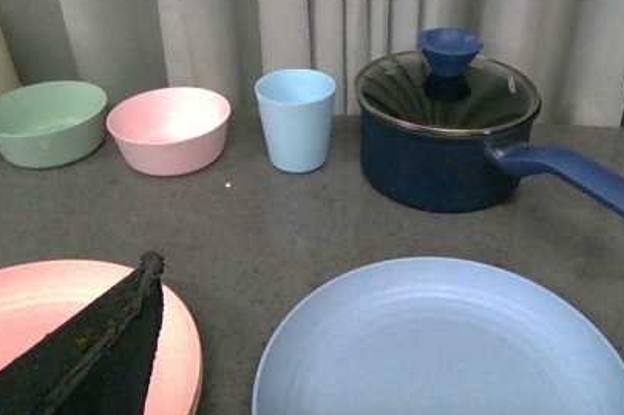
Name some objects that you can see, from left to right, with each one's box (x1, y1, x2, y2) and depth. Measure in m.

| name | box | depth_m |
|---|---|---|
| pink bowl | [107, 86, 232, 176] | 0.668 |
| light blue cup | [255, 69, 337, 173] | 0.560 |

